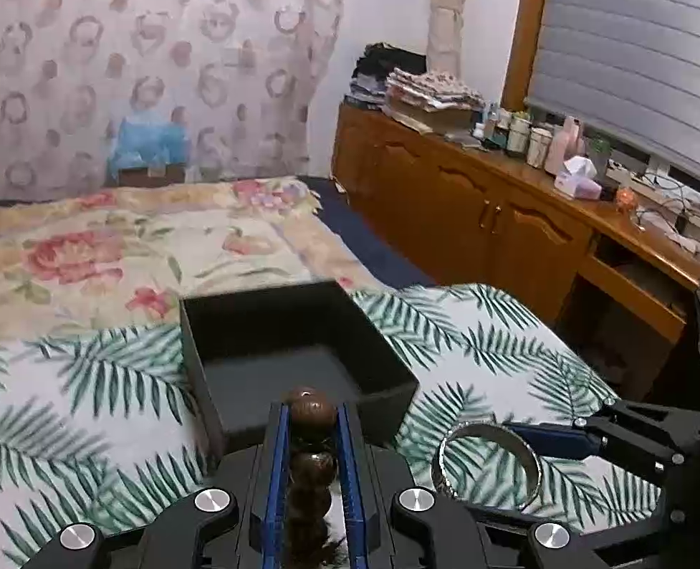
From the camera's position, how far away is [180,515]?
0.067 meters

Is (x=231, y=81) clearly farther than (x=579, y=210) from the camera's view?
Yes

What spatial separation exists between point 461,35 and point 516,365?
6.868 ft

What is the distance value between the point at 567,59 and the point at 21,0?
7.697 feet

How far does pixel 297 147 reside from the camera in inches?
86.65

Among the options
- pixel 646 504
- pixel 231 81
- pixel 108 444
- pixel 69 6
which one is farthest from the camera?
pixel 231 81

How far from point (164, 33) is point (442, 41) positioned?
1.317 metres

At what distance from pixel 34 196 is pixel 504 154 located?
6.932ft

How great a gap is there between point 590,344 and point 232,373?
157.9 centimetres

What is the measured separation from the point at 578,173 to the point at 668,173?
18.52 inches

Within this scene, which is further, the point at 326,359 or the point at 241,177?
the point at 241,177

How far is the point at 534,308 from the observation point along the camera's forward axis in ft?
4.579

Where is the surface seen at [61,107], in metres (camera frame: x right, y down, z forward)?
(-1.252, -0.809, 1.528)

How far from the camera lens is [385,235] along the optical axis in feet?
6.817

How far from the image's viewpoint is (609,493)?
28.1 centimetres

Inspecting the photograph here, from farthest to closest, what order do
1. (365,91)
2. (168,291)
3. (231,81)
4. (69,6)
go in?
1. (365,91)
2. (231,81)
3. (69,6)
4. (168,291)

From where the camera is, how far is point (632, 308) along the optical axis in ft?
3.530

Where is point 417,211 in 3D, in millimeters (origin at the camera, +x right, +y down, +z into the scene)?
(290, -314, 1856)

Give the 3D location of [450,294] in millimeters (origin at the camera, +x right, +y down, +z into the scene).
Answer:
(114, 11, 493)

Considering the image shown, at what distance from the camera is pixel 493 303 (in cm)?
49.6

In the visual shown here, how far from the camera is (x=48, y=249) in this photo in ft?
3.083

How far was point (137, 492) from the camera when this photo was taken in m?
0.220

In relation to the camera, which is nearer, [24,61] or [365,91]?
[24,61]
